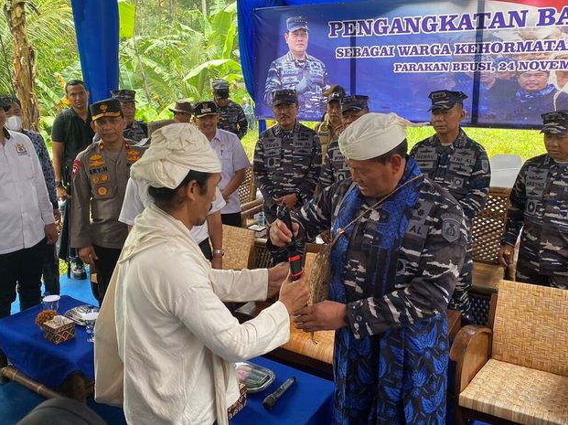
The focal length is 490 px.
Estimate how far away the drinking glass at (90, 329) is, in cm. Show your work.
Edges: (93, 311), (88, 342)
Real size ~ 20.0 cm
Size in pixels = sqrt((93 - 88)**2 + (342 - 311)**2) = 31 px
Distance = focal length * real size / size in pixels = 490 * 20.0 / 31 = 316.1 cm
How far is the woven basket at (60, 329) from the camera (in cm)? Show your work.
Edges: (45, 336), (74, 322)
Real size ~ 19.7 cm
Size in pixels = sqrt((74 - 45)**2 + (336 - 322)**2) = 32 px
Distance = focal length * real size / size in pixels = 490 * 19.7 / 32 = 301.7 cm
